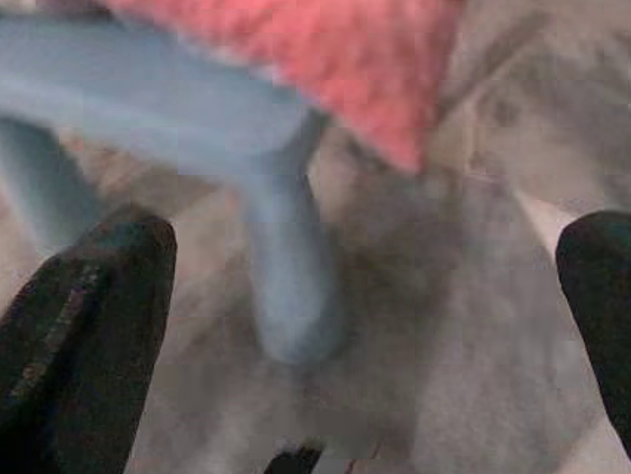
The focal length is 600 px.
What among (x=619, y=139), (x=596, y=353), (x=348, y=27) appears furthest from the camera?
(x=619, y=139)

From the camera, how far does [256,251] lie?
45.1 cm

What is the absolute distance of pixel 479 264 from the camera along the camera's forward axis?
0.625 metres

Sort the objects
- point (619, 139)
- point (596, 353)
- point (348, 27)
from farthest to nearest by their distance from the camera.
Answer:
point (619, 139) > point (348, 27) > point (596, 353)

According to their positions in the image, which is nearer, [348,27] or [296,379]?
[348,27]

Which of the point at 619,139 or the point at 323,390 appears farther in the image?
the point at 619,139

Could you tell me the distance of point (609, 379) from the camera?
0.292ft

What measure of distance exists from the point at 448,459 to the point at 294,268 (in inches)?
8.77

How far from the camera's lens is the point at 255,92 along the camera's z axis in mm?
349

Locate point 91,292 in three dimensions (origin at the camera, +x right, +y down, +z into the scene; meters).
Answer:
(-0.025, 0.006, 0.069)

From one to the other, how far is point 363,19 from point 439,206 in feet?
1.234

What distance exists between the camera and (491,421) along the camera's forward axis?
21.70 inches

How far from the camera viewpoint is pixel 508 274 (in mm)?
618

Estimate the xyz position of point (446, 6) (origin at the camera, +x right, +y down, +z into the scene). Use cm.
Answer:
(7.4, -13.0, 33.1)

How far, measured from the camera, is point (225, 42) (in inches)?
12.70

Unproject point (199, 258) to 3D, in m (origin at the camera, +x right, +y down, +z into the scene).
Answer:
(-0.123, 0.023, 0.644)

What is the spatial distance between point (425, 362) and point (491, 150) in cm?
27.8

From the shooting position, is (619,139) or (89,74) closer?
(89,74)

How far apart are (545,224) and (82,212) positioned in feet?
1.613

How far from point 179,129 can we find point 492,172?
0.443 m

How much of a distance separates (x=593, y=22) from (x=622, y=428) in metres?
0.843

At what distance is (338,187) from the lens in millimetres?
678

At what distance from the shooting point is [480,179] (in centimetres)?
68.4
